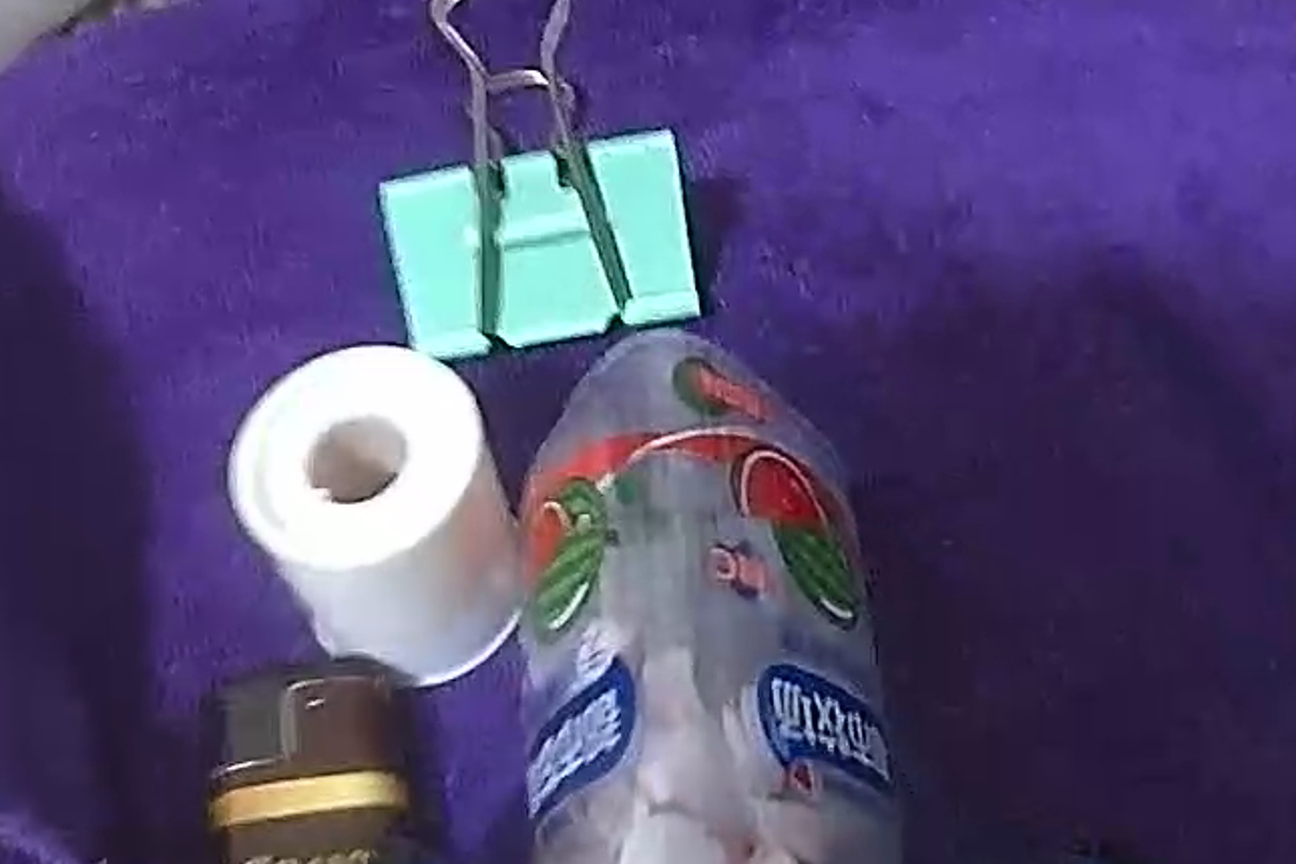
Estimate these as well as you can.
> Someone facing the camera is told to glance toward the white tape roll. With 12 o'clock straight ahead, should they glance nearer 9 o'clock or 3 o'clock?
3 o'clock
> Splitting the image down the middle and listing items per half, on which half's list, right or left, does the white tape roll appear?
left
